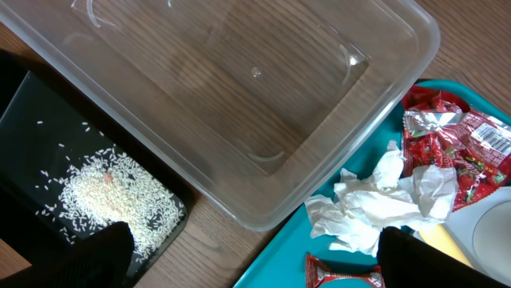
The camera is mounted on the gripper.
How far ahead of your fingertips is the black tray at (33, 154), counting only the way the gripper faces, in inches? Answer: Approx. 8.1in.
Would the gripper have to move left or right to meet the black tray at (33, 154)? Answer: Looks like left.
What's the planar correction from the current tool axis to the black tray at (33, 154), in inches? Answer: It's 10.8in left and 3.1in down in the gripper's frame.
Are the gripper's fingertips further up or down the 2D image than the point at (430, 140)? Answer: The gripper's fingertips are further down in the 2D image.
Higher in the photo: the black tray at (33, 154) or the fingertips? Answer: In the photo, the black tray at (33, 154) appears higher than the fingertips.
